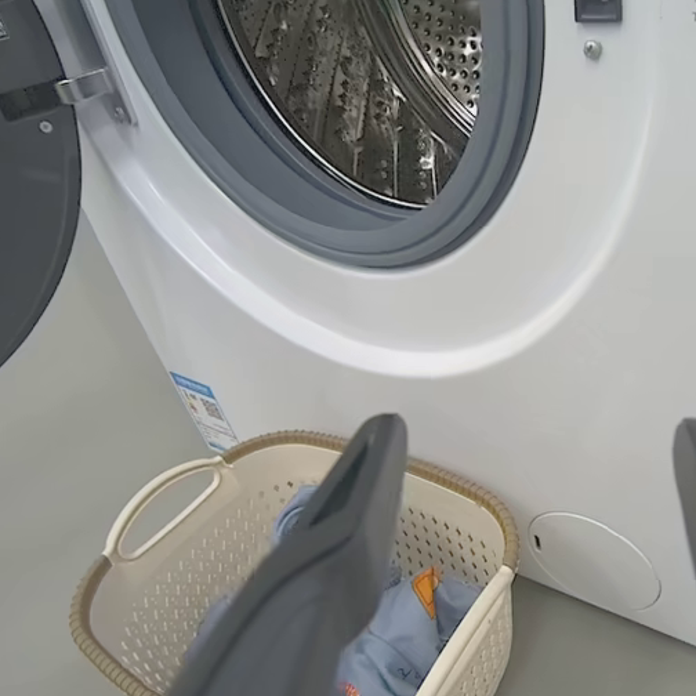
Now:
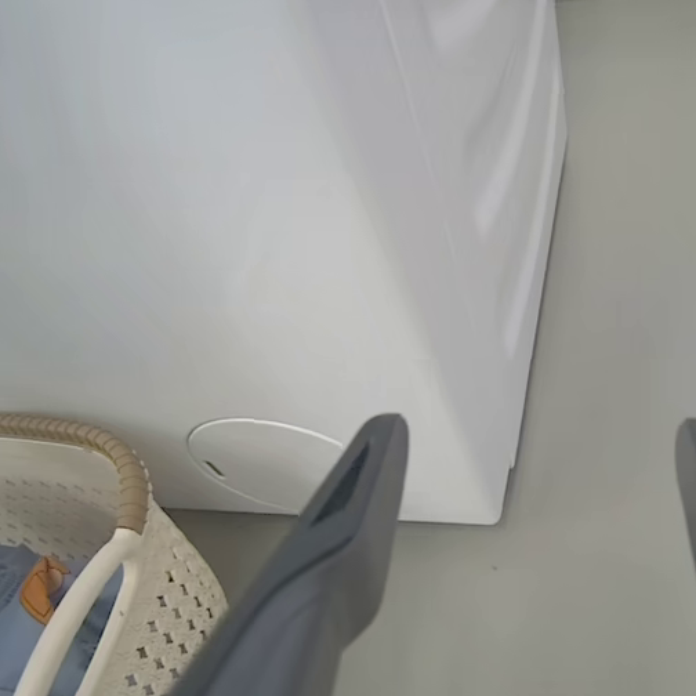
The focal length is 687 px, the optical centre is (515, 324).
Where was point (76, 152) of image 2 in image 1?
[597, 347]
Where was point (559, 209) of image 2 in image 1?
out of view
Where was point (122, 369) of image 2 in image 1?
[526, 461]
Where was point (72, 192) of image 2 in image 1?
[579, 364]
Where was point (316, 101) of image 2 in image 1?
out of view
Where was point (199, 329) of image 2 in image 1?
[599, 455]
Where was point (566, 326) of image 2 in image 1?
out of view
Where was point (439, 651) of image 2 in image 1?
out of view
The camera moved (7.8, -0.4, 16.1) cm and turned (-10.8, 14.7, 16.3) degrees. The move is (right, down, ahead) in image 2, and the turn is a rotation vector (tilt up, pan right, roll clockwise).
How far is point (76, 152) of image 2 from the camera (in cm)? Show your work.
Match in image 1: (597, 347)
Lens distortion: small
Corrected for the turn = (597, 347) rotated by (10.8, -14.7, -16.3) degrees = (406, 219)
Disparity in x = 406 - 76 = 330 px
Pixels from centre = 406 - 515 = -109 px
Depth = (focal length * move right - pixels from centre * move ahead) / disparity = (687 * 7.8 - (-109) * 16.1) / 330 = (5358.6 - (-1754.9)) / 330 = 7113.5 / 330 = 21.6 cm
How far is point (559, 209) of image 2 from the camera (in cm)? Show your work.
Match in image 1: out of view, so can't triangulate
Depth ≈ 59.5 cm
